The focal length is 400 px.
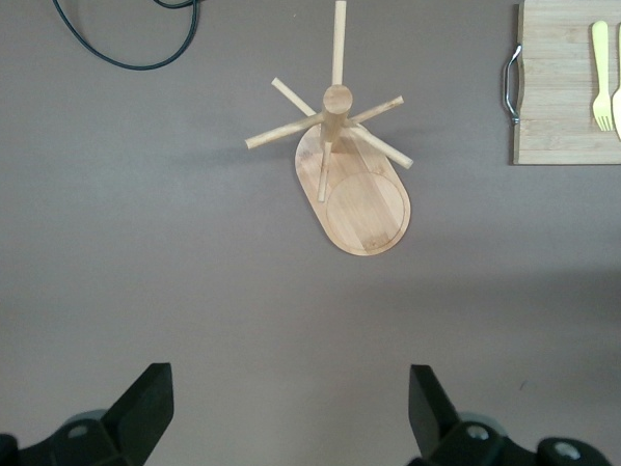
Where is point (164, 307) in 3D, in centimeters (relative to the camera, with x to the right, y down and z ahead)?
(-23.2, 11.9, 64.2)

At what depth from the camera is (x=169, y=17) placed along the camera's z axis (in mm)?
605

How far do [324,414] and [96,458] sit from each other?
0.616 metres

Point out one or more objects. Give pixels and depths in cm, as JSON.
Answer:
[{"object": "bamboo cutting board", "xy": [561, 116], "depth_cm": 59.6}, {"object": "wooden mug tree", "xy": [344, 179], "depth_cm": 61.3}]

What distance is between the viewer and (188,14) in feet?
1.982

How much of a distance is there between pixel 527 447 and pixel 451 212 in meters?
0.417

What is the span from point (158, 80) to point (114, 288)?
12.99 inches

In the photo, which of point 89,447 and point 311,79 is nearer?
point 89,447

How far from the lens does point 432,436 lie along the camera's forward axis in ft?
0.393

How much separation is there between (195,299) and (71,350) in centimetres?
22.1

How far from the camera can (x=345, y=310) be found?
2.102 feet

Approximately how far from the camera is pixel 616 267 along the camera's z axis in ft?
2.072

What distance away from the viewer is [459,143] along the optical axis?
2.024 ft

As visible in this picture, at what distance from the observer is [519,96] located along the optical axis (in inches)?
23.60

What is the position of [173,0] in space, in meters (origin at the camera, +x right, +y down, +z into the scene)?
(-0.204, -0.348, 0.603)

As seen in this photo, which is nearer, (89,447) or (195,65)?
(89,447)

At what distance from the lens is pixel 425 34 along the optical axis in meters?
0.604

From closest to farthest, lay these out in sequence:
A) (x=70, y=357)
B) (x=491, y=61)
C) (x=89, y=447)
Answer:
(x=89, y=447)
(x=491, y=61)
(x=70, y=357)
